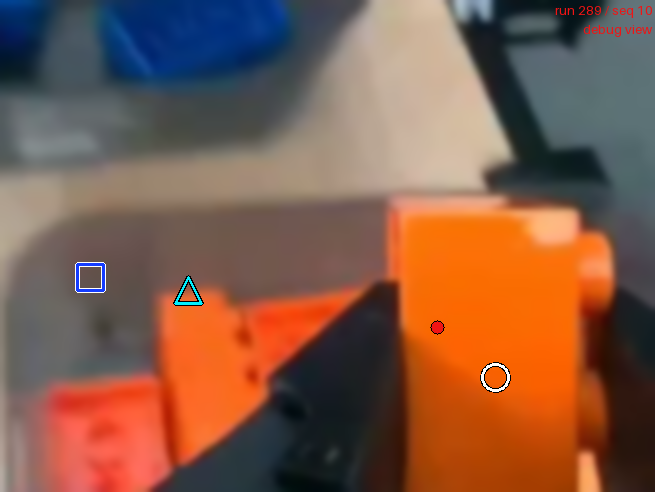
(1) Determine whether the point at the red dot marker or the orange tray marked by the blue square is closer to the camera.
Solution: The point at the red dot marker.
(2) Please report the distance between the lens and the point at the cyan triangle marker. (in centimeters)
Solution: 26 cm.
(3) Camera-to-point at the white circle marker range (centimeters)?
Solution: 9 cm.
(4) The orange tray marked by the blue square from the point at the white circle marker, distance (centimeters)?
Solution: 17 cm.
